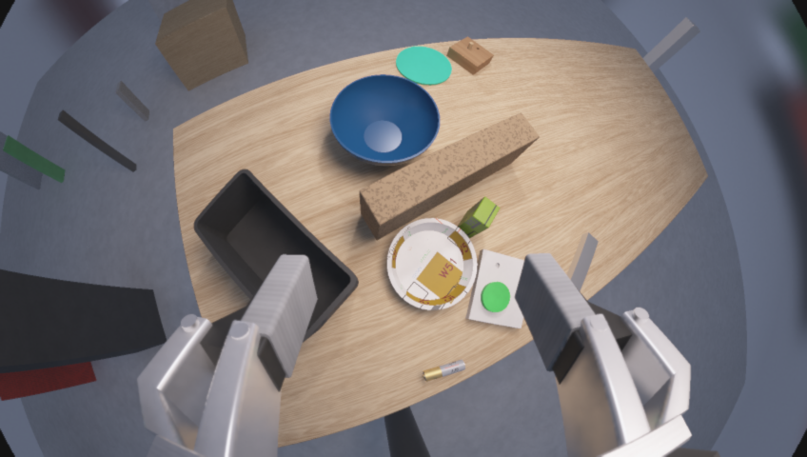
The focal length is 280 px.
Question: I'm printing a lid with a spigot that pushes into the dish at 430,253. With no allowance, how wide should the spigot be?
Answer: about 9.8 cm

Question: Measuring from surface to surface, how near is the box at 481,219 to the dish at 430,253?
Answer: about 0.4 cm

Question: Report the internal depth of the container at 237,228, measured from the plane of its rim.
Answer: about 7.3 cm

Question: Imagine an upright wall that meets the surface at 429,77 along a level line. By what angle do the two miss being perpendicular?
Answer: about 0 deg

